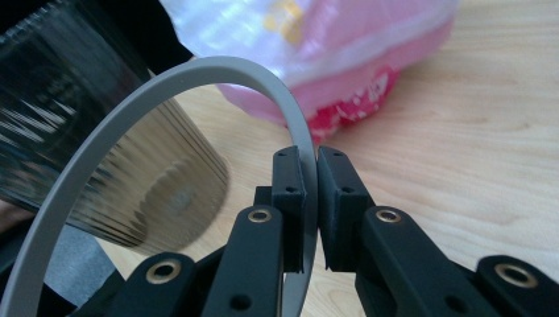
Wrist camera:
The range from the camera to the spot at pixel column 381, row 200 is 28.5cm.
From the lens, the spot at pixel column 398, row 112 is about 34.4cm away.
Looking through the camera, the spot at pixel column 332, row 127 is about 34.1cm away.
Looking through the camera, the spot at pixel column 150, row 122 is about 29.6cm away.
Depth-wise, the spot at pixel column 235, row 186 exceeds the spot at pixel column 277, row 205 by 30.8cm.
